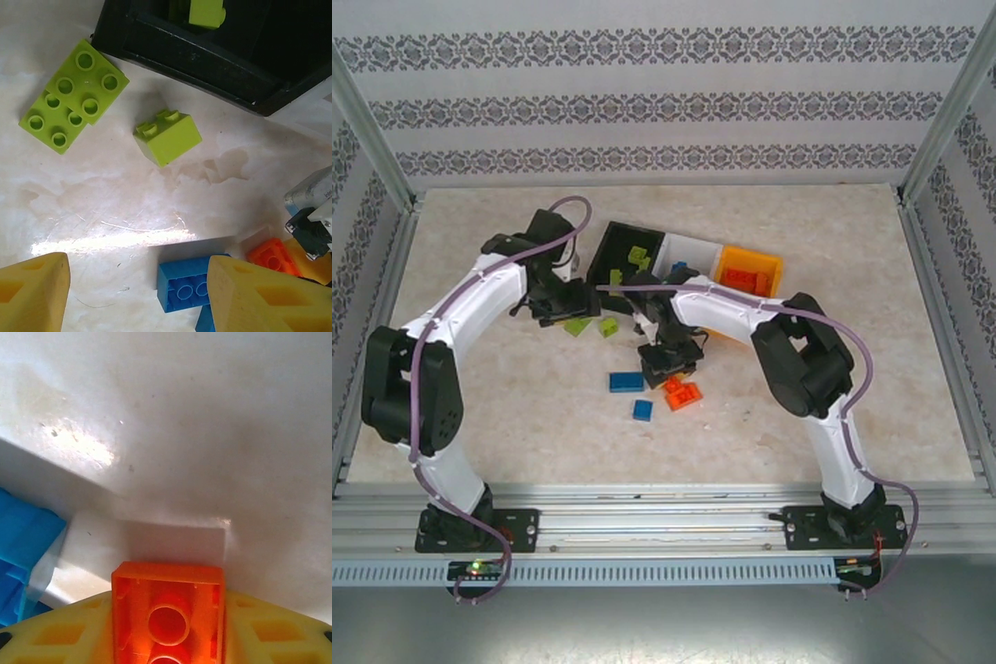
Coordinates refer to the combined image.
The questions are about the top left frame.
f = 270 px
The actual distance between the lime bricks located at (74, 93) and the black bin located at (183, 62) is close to 2.4 inches.
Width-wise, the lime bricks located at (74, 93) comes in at 1.2 inches.
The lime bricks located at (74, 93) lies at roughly 5.5 inches from the camera.
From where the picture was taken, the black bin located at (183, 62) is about 5.7 inches away.
